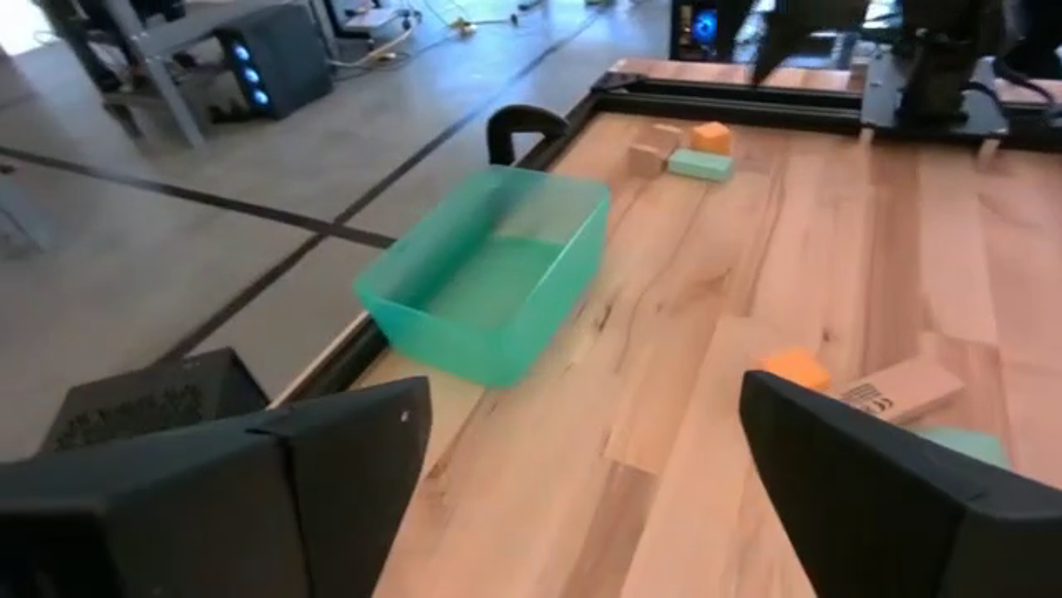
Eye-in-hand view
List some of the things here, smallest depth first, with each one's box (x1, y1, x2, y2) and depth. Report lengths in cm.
wooden block: [838, 357, 964, 424], 32.7 cm
green plastic bin: [355, 166, 609, 385], 46.3 cm
green block: [667, 150, 733, 181], 54.7 cm
wooden block: [629, 145, 667, 178], 55.9 cm
orange block: [690, 121, 732, 156], 56.0 cm
wooden block: [634, 125, 684, 158], 57.8 cm
black clamp: [486, 105, 569, 166], 62.5 cm
black clamp: [591, 71, 647, 91], 71.9 cm
black box: [41, 349, 269, 453], 78.5 cm
black computer tower: [216, 3, 334, 120], 293.5 cm

